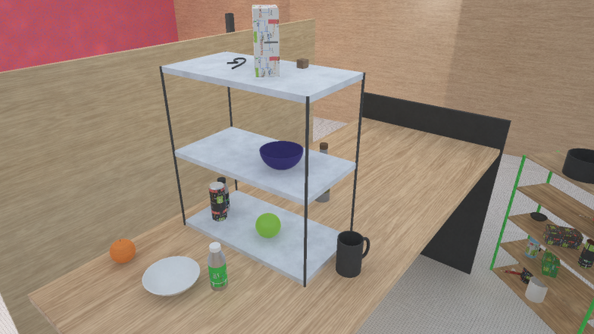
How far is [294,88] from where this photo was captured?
3.086ft

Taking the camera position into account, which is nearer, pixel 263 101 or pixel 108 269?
pixel 108 269

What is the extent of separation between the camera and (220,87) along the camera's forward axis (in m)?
1.924

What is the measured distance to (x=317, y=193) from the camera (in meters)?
1.039

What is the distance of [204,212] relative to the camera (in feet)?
4.705

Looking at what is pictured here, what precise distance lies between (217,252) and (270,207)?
16.83 inches

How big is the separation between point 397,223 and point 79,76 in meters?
1.226

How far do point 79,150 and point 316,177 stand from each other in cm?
93.0

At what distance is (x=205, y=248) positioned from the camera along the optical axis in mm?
1279

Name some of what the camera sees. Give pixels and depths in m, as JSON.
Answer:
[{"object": "box", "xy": [266, 40], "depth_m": 0.993}, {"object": "bowl", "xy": [281, 152], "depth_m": 1.209}, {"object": "mug", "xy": [350, 254], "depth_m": 1.124}]

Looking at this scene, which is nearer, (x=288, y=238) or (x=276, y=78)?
(x=276, y=78)

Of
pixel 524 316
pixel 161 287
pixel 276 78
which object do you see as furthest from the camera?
pixel 524 316

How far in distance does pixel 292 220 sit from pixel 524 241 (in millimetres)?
1600

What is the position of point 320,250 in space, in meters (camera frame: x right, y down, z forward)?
(0.074, 0.260, 1.247)

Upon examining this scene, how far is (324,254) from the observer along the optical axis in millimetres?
1227

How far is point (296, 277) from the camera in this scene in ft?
3.728

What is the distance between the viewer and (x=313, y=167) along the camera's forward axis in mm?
1164

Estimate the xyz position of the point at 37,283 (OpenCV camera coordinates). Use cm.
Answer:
(-97.4, 43.8, 146.8)
